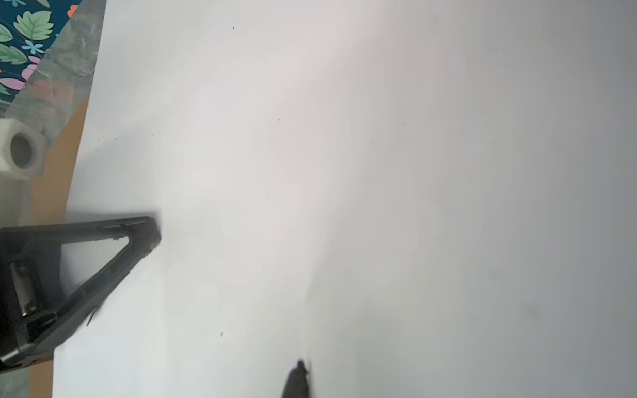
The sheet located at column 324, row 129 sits 17 centimetres from the camera.
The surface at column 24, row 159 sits 20 centimetres from the camera.
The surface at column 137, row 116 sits 25 centimetres from the camera.
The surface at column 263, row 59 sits 20 centimetres from the camera.
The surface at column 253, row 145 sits 19 centimetres from the camera.
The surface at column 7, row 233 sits 18 centimetres from the camera.
